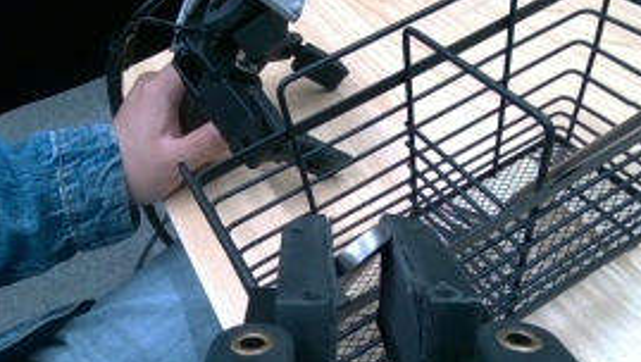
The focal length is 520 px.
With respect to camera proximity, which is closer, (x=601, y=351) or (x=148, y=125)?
(x=601, y=351)

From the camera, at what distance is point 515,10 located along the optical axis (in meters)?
0.222

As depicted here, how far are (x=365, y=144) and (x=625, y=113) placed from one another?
0.173 metres

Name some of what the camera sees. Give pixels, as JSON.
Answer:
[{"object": "utensil", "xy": [568, 155]}]

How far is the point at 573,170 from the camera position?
0.167 metres

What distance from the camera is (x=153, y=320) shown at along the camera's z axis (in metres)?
0.365

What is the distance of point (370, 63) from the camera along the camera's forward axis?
17.10 inches

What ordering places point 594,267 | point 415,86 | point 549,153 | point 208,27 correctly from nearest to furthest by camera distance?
point 549,153 → point 594,267 → point 208,27 → point 415,86

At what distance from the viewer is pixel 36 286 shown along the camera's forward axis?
120.5 cm

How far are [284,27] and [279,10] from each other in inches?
0.92

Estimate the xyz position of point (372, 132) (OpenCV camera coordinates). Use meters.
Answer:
(0.038, -0.035, 0.382)

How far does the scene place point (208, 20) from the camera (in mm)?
305

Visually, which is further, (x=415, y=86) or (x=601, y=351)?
(x=415, y=86)

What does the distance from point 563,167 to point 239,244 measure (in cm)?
21.6

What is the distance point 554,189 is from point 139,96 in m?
0.275

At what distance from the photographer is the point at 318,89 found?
428 mm

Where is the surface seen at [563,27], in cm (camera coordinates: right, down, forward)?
(19.1, -12.0, 41.9)

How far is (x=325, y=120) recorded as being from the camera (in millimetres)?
212
